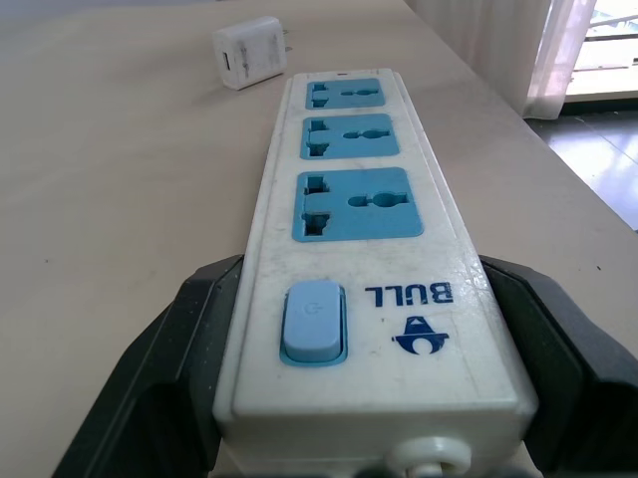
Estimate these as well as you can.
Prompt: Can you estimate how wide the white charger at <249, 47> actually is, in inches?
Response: Best guess: 1.8 in.

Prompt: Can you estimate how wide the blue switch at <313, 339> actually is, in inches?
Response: Best guess: 0.4 in.

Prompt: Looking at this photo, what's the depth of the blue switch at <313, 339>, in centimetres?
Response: About 6.8 cm from the camera.

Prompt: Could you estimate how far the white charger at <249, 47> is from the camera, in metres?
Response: It's 0.236 m away.

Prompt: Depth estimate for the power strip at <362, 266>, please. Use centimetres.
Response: Somewhere near 8.6 cm.

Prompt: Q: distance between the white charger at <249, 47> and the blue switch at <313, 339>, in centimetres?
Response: Around 21.9 cm.

